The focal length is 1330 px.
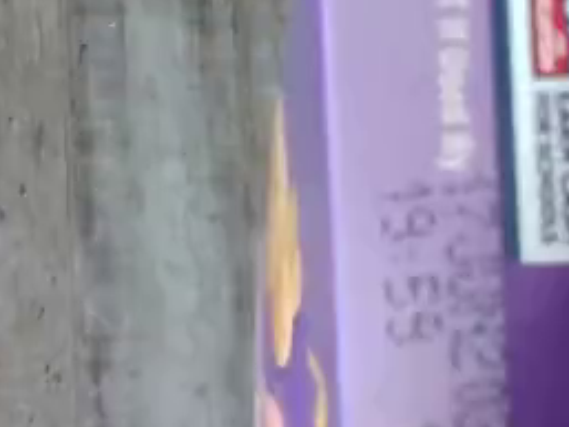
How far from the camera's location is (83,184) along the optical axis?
416 millimetres

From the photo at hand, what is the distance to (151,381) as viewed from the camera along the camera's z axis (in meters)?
0.410

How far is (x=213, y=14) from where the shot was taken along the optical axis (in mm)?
425

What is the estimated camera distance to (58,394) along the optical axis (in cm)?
40.8

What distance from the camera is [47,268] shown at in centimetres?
41.2

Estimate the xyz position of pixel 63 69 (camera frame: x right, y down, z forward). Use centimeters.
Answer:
(-7.0, -4.6, 42.0)

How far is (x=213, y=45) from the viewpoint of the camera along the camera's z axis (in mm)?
424

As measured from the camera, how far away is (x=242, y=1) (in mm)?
427

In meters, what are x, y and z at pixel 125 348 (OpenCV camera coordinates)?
(-0.049, 0.042, 0.411)

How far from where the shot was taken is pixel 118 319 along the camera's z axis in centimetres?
41.2

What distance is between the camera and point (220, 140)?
421 millimetres

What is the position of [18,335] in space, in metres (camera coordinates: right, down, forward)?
(-0.082, 0.038, 0.409)
